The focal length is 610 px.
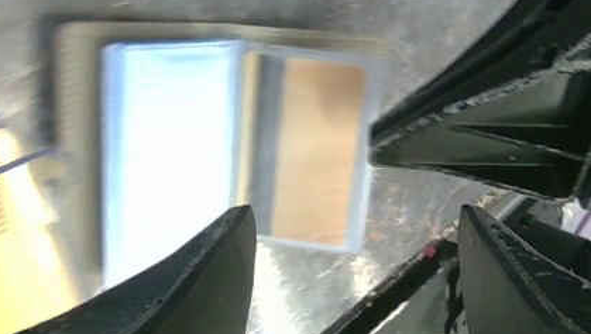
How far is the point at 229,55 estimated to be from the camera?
0.26 meters

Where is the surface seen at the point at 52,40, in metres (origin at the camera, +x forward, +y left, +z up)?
(0.222, 0.084, 0.045)

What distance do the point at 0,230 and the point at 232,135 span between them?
0.10 m

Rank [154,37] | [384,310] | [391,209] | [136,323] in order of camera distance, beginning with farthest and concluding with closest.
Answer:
[384,310] > [391,209] > [154,37] > [136,323]

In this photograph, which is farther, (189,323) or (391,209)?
(391,209)

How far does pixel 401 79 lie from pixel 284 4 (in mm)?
108

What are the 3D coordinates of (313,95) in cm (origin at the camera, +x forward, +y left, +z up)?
(27.0, -0.9, 3.2)

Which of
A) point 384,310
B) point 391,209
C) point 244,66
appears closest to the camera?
point 244,66

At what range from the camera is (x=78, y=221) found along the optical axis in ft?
0.82

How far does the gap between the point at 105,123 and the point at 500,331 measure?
17.0cm

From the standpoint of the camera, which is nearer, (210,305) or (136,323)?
(136,323)

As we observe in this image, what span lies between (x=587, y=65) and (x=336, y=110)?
0.11m

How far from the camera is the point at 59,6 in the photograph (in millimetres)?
221

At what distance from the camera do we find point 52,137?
233 millimetres

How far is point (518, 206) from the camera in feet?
1.76

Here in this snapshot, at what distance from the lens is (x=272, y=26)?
288 millimetres

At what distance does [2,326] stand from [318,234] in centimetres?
13.3

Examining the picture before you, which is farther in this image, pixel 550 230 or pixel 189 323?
pixel 550 230

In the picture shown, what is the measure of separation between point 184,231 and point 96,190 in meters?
0.04

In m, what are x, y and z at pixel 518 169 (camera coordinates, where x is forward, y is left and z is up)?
(0.234, -0.088, -0.001)

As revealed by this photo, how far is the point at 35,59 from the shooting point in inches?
8.69

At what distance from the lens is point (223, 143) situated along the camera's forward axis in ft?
0.88

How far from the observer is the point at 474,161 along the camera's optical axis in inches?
9.27
